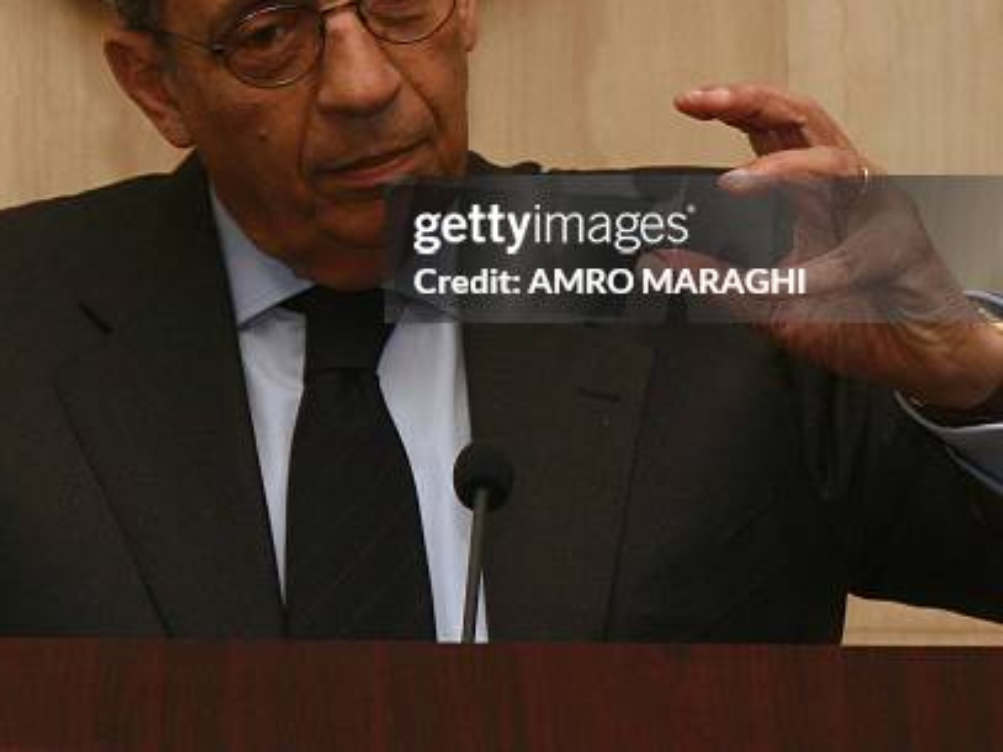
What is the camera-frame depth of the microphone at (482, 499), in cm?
379.8
